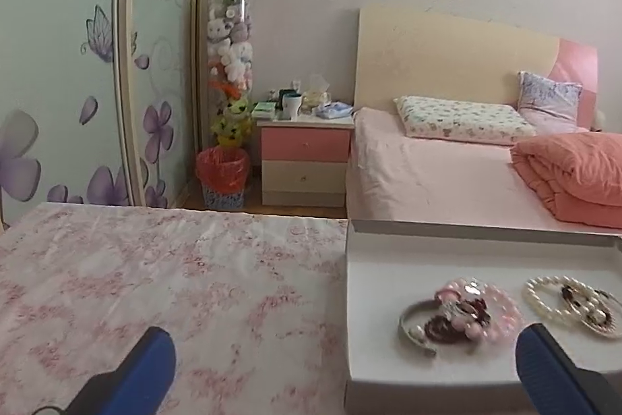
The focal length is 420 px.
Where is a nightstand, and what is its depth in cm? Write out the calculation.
Location: (305, 154)
Edges: (302, 205), (305, 115)
Size in the image = √((305 − 302)² + (205 − 115)²) = 90 px
Physical size ≈ 46.2 cm
Distance = focal length × physical size / size in the image = 420 × 46.2 / 90 = 215.6 cm
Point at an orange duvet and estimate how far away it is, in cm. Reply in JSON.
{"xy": [601, 179], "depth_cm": 112.2}
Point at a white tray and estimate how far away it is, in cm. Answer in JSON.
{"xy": [399, 264], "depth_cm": 40.1}
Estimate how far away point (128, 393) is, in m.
0.077
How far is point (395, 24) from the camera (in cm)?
202.1
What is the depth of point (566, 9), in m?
2.031
